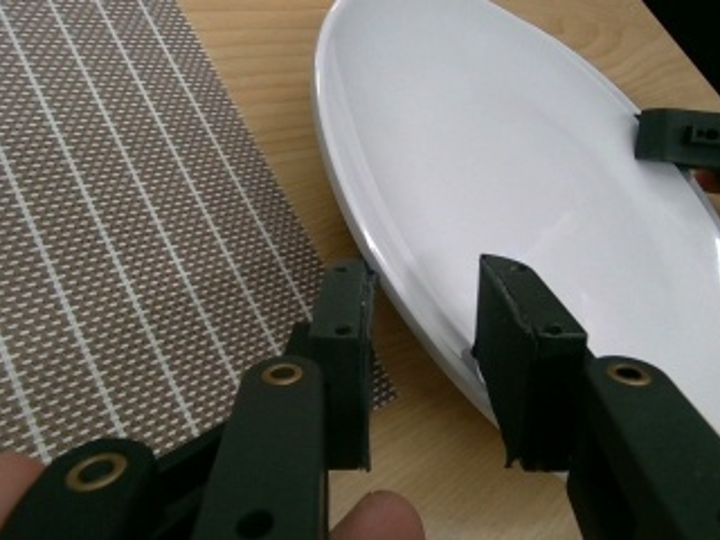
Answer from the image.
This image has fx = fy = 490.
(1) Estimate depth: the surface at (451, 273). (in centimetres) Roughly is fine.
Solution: Its depth is about 14 centimetres.
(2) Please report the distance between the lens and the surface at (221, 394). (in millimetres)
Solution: Close to 113 millimetres.
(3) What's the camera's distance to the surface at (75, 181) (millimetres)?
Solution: It's roughly 120 millimetres from the lens.
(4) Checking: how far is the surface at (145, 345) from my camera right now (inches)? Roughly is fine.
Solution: It's roughly 4 inches from the lens.
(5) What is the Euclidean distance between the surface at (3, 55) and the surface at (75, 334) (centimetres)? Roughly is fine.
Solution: About 8 centimetres, straight-line.
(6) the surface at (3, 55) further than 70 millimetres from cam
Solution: yes
